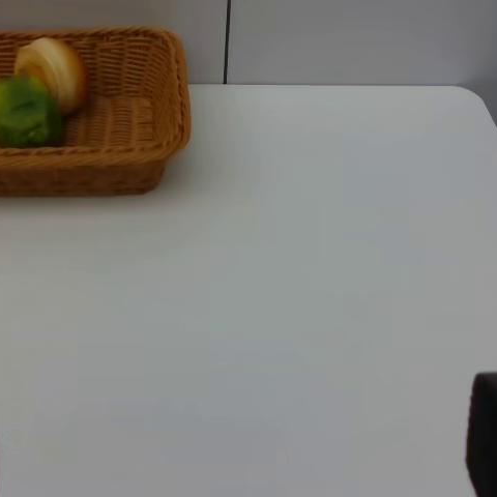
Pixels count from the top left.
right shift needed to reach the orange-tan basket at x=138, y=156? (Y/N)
N.
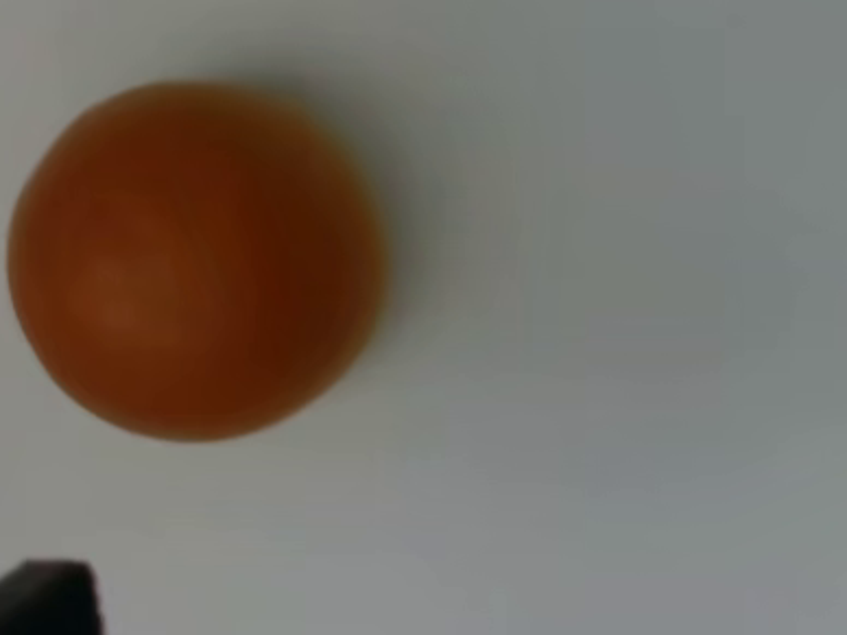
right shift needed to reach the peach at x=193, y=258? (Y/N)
N.
